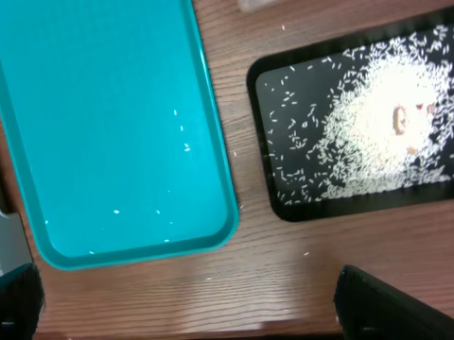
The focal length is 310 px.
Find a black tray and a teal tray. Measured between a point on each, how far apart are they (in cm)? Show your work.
Black tray: pixel (277, 64), depth ≈ 36.2 cm
Teal tray: pixel (96, 67), depth ≈ 41.1 cm
Offset across the image ≈ 22.9 cm
Depth offset = 41.1 − 36.2 = 4.9 cm
Straight-line distance = √(offset across the image² + depth offset²) = √(22.9² + 4.9²) = 23.4 cm
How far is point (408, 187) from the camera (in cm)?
35.1
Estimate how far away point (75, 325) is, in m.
0.478
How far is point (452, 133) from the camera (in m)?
0.333
